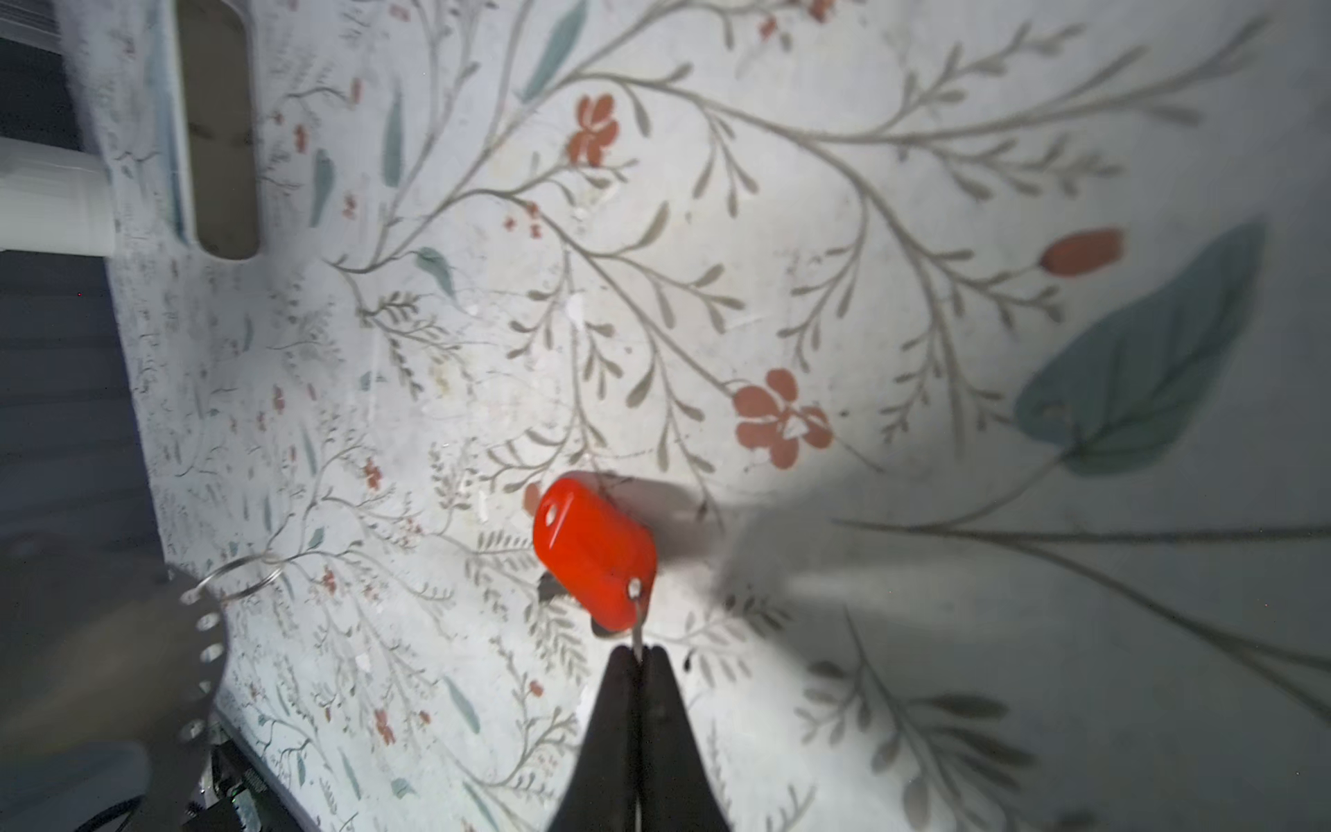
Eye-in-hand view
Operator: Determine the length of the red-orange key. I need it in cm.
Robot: 3.5 cm
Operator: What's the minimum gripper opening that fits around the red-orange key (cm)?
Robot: 2.1 cm
